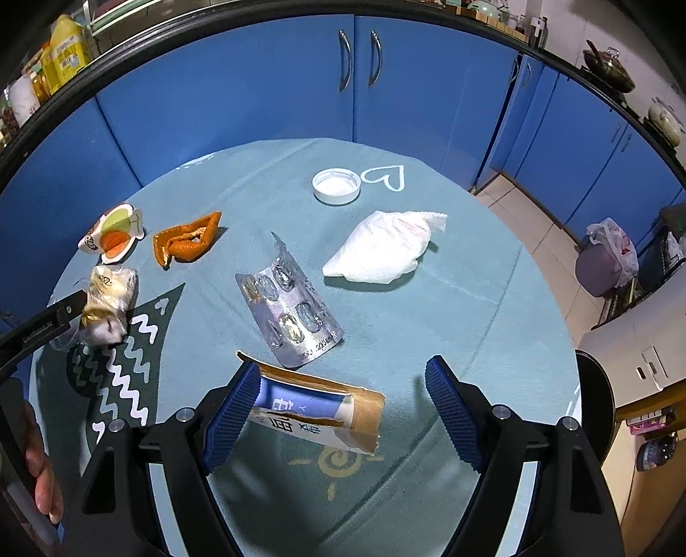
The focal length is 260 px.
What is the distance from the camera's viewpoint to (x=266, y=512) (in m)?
0.103

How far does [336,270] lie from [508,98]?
102.3cm

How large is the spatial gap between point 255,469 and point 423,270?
0.165 metres

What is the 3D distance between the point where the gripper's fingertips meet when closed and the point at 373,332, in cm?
3.4

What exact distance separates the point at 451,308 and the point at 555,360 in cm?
9.4

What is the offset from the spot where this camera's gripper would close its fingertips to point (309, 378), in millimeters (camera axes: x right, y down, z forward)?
(-20, 11, 11)

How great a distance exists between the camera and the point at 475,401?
78mm

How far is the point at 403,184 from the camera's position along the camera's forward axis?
223mm

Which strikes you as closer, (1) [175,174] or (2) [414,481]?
(2) [414,481]

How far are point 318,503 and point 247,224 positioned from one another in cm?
20.2

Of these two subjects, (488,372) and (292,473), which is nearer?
(292,473)

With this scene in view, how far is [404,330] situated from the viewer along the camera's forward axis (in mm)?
156

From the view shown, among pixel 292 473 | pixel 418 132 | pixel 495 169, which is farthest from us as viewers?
pixel 495 169

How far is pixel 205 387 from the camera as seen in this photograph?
0.453ft

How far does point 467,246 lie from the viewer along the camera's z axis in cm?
18.8

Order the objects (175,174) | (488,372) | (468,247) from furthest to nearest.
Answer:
(175,174) → (468,247) → (488,372)

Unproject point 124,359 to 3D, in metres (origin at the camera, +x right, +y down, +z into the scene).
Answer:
(-0.165, 0.051, 0.143)

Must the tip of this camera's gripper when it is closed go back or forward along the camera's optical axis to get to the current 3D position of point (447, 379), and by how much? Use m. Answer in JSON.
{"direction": "back", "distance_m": 0.035}

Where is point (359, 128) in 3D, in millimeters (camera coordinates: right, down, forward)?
(31, -310, 431)

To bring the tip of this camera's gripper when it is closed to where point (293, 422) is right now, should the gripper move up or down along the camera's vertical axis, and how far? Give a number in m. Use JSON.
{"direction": "down", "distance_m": 0.023}

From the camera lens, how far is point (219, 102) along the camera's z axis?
24.7 centimetres

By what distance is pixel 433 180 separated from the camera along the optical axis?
23.0cm

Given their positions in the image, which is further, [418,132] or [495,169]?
[495,169]

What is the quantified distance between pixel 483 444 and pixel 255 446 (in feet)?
0.381

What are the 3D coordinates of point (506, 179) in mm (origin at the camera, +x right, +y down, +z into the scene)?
(909, -623, 1168)

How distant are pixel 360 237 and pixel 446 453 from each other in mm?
140

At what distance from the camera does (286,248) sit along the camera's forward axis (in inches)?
7.36
